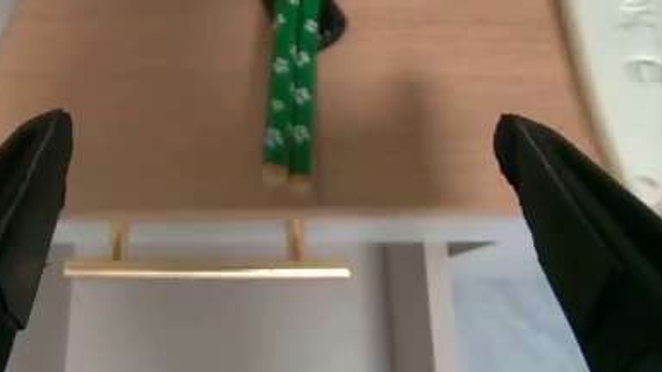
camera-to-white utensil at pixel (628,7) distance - 19 cm
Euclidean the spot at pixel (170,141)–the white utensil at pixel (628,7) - 16 cm
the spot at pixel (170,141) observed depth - 17 cm
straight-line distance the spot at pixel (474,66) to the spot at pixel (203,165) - 10 cm
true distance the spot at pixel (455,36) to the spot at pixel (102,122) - 12 cm
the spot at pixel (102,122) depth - 17 cm
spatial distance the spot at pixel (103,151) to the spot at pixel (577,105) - 15 cm
